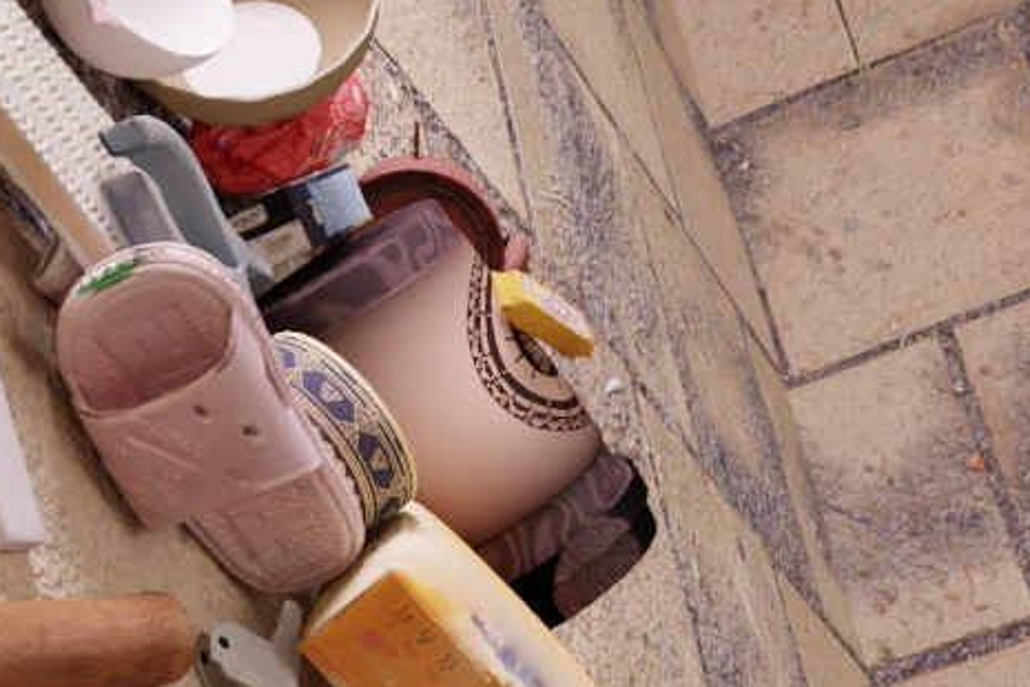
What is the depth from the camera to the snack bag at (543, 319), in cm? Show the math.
Edge pixels: (491, 280), (594, 350)
Actual size parallel to the image plane ≈ 6.9 cm
Size in pixels = sqrt((594 - 491)^2 + (350 - 280)^2) = 125 px
Focal length ≈ 2030 px
Depth = focal length * actual size / size in pixels = 2030 * 6.9 / 125 = 112.1 cm
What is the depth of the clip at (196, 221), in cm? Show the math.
Edge pixels: (123, 119), (266, 290)
Actual size parallel to the image plane ≈ 10.6 cm
Size in pixels = sqrt((266 - 123)^2 + (290 - 119)^2) = 223 px
Depth = focal length * actual size / size in pixels = 2030 * 10.6 / 223 = 96.5 cm
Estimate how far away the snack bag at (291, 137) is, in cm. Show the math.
Edge pixels: (196, 158), (370, 109)
Actual size parallel to the image plane ≈ 10.9 cm
Size in pixels = sqrt((370 - 196)^2 + (158 - 109)^2) = 181 px
Depth = focal length * actual size / size in pixels = 2030 * 10.9 / 181 = 122.2 cm
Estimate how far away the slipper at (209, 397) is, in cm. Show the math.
Edge pixels: (114, 254), (295, 595)
Actual size parallel to the image plane ≈ 18.0 cm
Size in pixels = sqrt((295 - 114)^2 + (595 - 254)^2) = 386 px
Depth = focal length * actual size / size in pixels = 2030 * 18.0 / 386 = 94.7 cm
